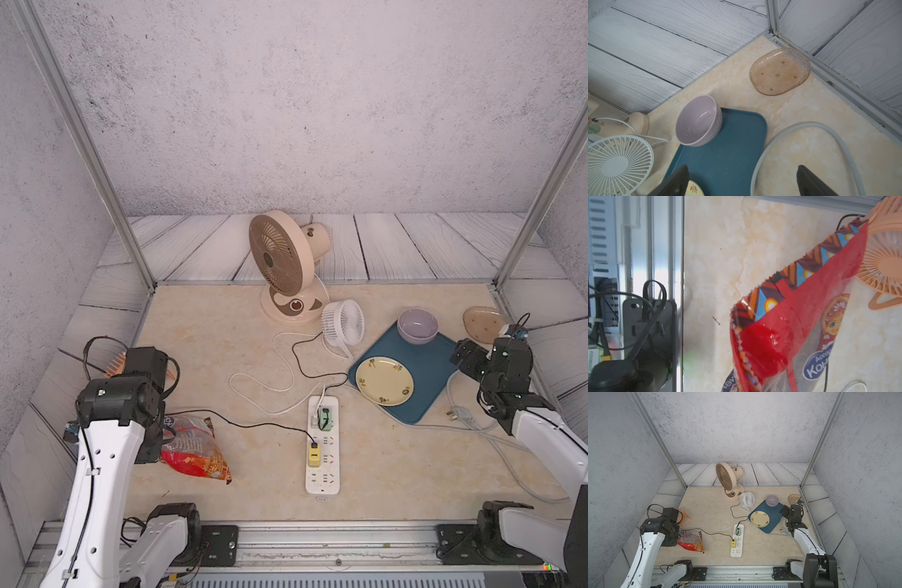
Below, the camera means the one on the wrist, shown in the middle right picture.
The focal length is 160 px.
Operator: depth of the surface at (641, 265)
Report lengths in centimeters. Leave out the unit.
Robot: 23.9
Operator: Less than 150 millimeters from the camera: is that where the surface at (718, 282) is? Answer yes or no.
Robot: No
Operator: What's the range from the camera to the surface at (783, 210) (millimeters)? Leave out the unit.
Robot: 269
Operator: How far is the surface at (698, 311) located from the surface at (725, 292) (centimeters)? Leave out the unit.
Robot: 5.4
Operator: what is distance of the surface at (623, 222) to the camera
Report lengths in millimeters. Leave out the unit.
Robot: 226
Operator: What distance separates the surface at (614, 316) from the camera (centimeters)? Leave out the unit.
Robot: 23.4
